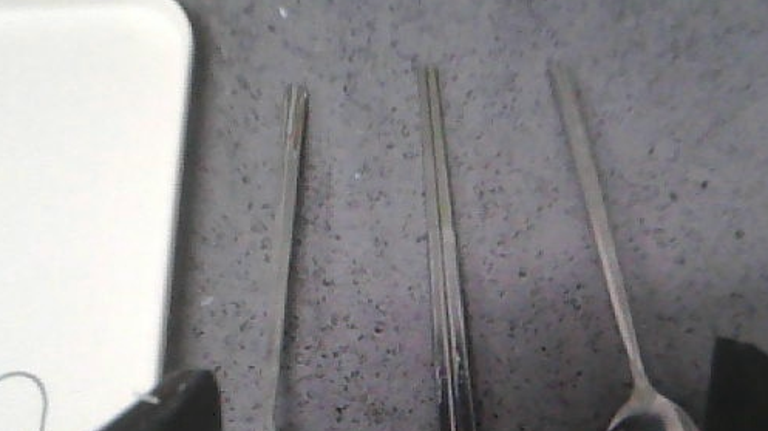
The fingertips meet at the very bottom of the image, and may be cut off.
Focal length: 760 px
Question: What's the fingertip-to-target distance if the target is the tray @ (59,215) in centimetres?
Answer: 22.2

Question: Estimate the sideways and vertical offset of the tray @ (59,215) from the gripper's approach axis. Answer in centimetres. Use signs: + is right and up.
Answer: [-14.9, -2.8]

